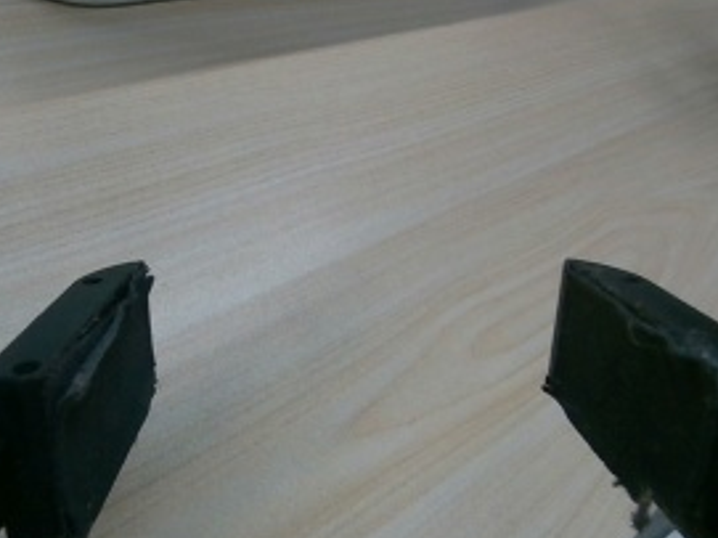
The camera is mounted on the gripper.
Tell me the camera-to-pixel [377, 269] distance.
0.176 m
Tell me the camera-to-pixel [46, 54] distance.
0.158 m
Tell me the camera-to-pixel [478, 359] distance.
0.178 m
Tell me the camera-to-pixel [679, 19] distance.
0.392 m
